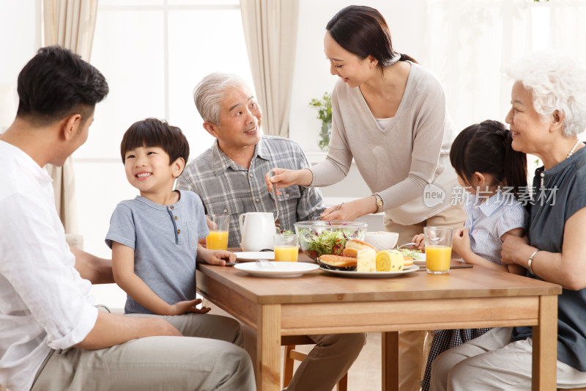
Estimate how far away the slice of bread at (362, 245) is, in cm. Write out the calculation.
Edge pixels: (344, 248), (377, 251)
Actual span: about 10.3 cm
Span in the image = sqrt((377 - 344)^2 + (251 - 248)^2) = 33 px
Focal length: about 1360 px
Distance from the camera = focal length * actual span / span in the image = 1360 * 10.3 / 33 = 424.5 cm
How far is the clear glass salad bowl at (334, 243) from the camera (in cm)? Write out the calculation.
Edge pixels: (296, 232), (366, 229)
Actual span: about 22.5 cm
Span in the image = sqrt((366 - 296)^2 + (232 - 229)^2) = 70 px
Distance from the camera = focal length * actual span / span in the image = 1360 * 22.5 / 70 = 437.1 cm
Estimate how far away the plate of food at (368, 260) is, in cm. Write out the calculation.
Edge pixels: (317, 259), (418, 267)
Actual span: about 30.0 cm
Span in the image = sqrt((418 - 317)^2 + (267 - 259)^2) = 101 px
Distance from the camera = focal length * actual span / span in the image = 1360 * 30.0 / 101 = 404.0 cm
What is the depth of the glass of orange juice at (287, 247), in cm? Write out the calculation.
Edge pixels: (286, 234), (286, 261)
Actual span: about 8.5 cm
Span in the image = 261 - 234 = 27 px
Distance from the camera = focal length * actual span / span in the image = 1360 * 8.5 / 27 = 428.1 cm
